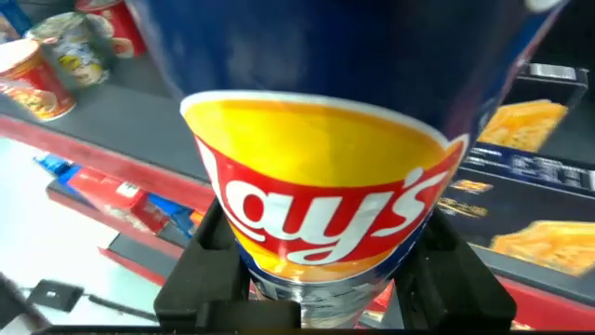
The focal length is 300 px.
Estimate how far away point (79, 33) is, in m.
0.511
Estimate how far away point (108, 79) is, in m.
0.586
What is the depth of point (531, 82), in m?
0.247
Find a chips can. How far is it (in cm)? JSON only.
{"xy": [337, 112], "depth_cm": 4.0}
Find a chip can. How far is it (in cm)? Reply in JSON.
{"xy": [65, 36], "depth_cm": 49.8}
